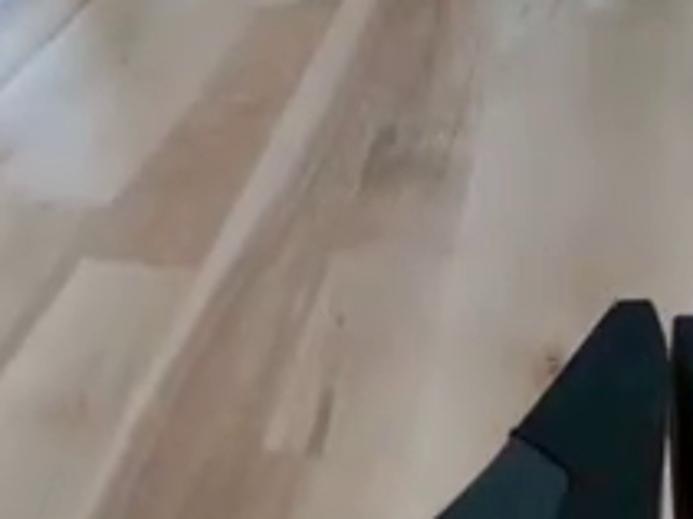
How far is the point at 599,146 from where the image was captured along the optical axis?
45.3 cm

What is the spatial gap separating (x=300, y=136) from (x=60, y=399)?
166mm

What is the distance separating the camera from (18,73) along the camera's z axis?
1.743 feet

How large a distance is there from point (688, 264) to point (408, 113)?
0.16m

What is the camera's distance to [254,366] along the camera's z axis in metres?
0.36

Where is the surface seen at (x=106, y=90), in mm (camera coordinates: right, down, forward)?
(-107, -79, 516)

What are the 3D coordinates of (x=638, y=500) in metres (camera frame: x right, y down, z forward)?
(0.018, 0.015, 0.065)

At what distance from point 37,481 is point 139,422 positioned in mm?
32

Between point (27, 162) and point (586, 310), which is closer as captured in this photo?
point (586, 310)

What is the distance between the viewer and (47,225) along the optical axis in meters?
0.43

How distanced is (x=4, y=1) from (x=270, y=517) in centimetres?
39.1

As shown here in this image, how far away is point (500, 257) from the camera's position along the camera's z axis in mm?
395

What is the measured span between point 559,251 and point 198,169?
0.512 ft

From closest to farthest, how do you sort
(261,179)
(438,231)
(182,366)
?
(182,366)
(438,231)
(261,179)

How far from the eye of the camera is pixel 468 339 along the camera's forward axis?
36.2 cm

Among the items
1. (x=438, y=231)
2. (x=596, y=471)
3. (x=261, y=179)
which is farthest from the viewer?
(x=261, y=179)

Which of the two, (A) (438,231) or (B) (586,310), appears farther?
(A) (438,231)

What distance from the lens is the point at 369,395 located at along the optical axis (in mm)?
345

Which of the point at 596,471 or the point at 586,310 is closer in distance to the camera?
the point at 596,471

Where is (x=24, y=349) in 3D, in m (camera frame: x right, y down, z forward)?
(-0.101, 0.028, 0.376)

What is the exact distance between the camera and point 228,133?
1.567 feet

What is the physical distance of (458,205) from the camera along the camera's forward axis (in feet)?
1.39

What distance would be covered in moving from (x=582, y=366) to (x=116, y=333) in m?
0.30
